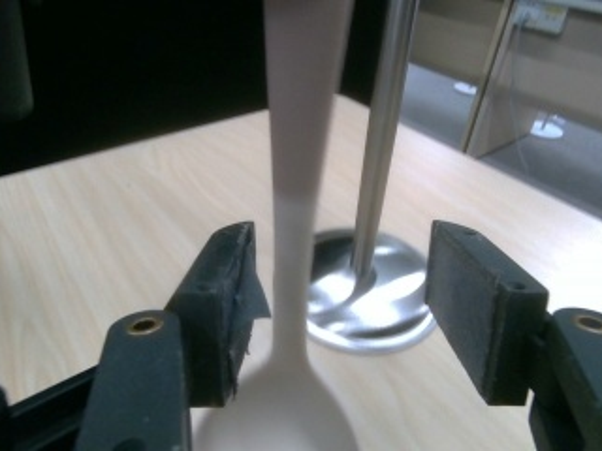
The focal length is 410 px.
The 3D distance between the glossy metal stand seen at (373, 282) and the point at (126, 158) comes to 34 centimetres.
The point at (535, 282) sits 7 centimetres from the camera.
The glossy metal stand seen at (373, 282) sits 35 centimetres from the camera.
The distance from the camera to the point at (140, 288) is 34 centimetres.
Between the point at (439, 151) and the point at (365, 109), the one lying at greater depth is the point at (365, 109).
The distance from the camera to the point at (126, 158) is 50 centimetres.
